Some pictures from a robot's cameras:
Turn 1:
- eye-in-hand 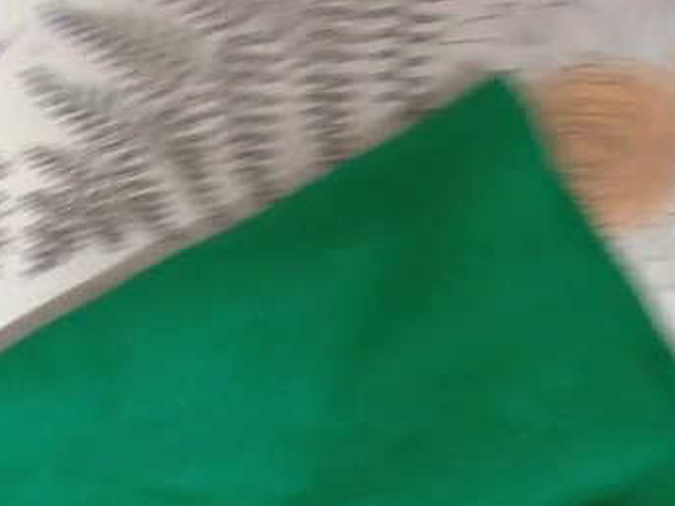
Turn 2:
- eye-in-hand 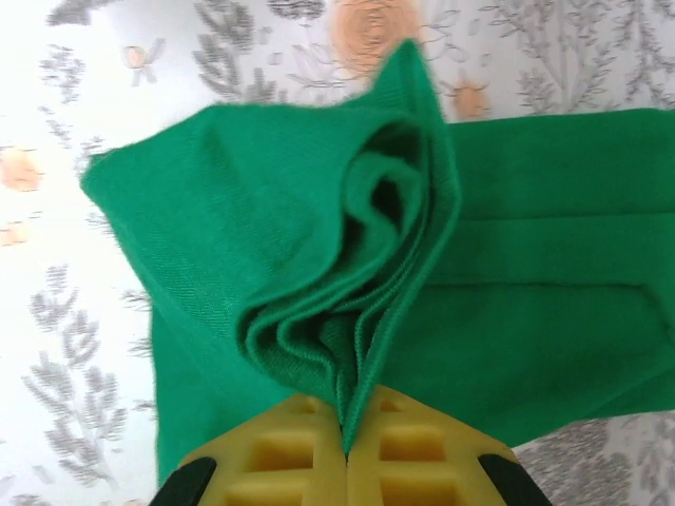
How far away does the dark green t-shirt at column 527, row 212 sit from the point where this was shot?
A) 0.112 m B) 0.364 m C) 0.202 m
C
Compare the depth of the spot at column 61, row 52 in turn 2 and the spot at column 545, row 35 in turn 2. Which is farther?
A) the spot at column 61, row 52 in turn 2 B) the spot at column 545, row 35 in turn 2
B
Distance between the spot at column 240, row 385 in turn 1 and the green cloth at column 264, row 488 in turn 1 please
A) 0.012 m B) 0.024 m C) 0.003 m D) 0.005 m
B
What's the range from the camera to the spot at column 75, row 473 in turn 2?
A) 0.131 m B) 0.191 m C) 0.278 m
B
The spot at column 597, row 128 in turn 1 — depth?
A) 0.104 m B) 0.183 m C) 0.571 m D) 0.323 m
B
